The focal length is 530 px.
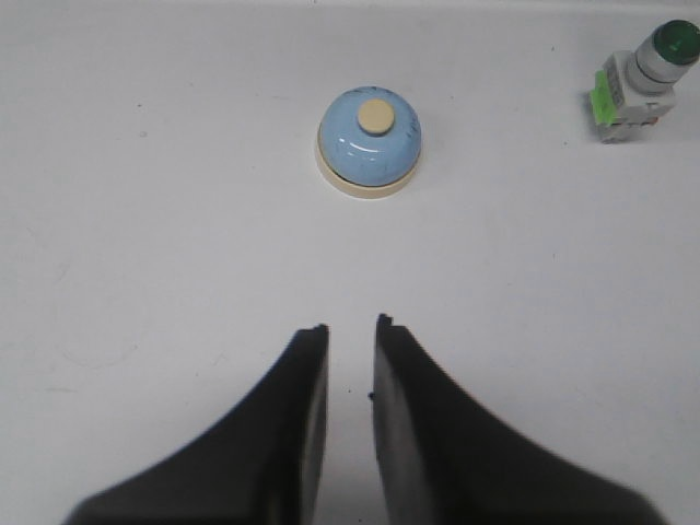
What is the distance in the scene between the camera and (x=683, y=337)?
0.312m

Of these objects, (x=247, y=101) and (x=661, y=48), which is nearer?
(x=661, y=48)

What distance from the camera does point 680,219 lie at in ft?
1.103

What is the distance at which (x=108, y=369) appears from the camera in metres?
0.278

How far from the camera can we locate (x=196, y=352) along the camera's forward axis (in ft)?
0.935

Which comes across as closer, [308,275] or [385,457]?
[385,457]

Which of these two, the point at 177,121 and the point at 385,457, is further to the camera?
the point at 177,121

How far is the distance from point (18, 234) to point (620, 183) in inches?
14.02

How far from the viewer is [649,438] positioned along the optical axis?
0.293 meters

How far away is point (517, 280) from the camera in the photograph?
31.5 cm

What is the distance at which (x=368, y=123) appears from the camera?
292 mm

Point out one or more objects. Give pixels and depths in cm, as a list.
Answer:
- switch [640, 82]: 29.8 cm
- bell [371, 143]: 29.4 cm

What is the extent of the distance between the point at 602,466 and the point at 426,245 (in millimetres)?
149

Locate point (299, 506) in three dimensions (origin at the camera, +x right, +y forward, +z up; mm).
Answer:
(-8, 78, -39)

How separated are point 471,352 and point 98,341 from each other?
20.0 centimetres

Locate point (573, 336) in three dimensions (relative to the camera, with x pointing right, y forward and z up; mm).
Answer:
(127, 307, -56)

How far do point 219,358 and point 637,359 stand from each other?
0.763 feet

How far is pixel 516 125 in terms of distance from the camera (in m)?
0.349
